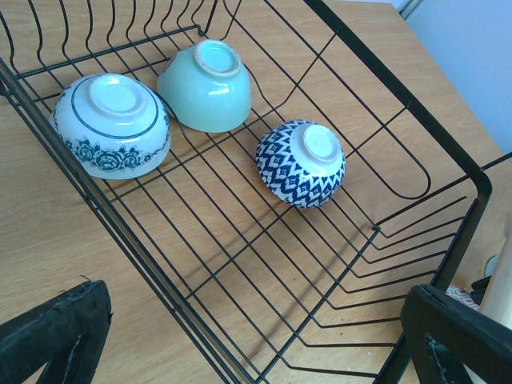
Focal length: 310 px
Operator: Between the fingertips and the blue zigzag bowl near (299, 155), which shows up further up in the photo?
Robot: the blue zigzag bowl near (299, 155)
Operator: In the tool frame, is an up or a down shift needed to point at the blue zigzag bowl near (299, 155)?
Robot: down
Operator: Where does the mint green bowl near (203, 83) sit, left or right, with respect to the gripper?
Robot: left
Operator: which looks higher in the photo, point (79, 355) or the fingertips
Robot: the fingertips
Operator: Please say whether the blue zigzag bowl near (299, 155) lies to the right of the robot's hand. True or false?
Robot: true
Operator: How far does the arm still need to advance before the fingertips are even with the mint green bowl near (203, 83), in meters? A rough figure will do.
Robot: approx. 0.29 m
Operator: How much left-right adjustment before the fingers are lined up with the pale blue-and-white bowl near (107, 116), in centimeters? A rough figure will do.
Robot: 13 cm to the left
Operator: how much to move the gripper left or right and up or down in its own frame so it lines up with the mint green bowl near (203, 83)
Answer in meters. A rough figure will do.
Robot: 0.06 m to the left; 0.03 m up
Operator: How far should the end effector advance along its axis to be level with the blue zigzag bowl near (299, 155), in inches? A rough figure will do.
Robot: approx. 10 in
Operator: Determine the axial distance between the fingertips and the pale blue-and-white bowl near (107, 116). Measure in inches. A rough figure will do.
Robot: approx. 8 in
